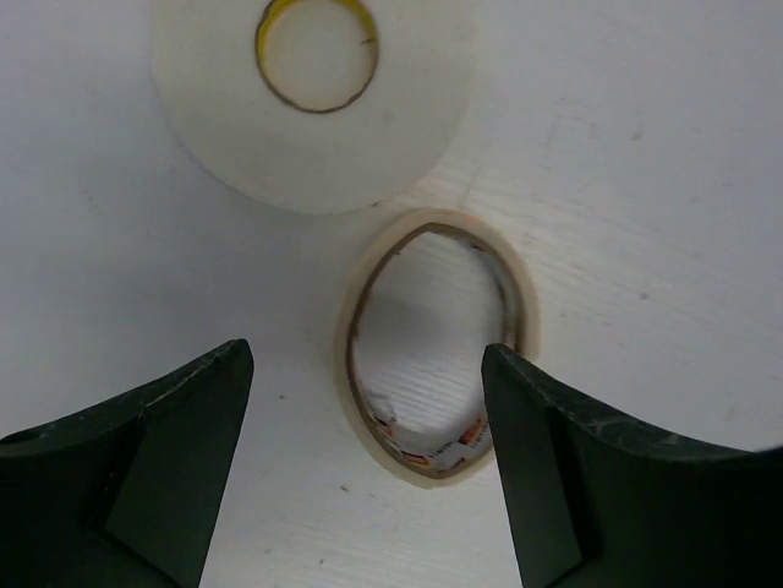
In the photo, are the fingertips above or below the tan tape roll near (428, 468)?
The fingertips appear above the tan tape roll near (428, 468) in the photo.
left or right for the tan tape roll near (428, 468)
From the hand's current position, the tan tape roll near (428, 468) is to the right.
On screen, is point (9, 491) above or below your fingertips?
Point (9, 491) appears below the fingertips in the photo.
